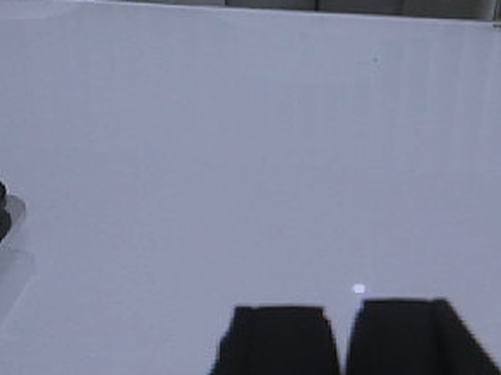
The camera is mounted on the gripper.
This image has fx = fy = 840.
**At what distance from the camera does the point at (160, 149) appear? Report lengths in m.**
0.592 meters

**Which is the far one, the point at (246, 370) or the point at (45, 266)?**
the point at (45, 266)

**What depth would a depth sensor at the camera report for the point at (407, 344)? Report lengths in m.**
0.097 meters

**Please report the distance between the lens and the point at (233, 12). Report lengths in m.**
0.872 meters

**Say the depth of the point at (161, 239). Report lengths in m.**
0.493 meters

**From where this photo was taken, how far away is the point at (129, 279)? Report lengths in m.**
0.458 meters

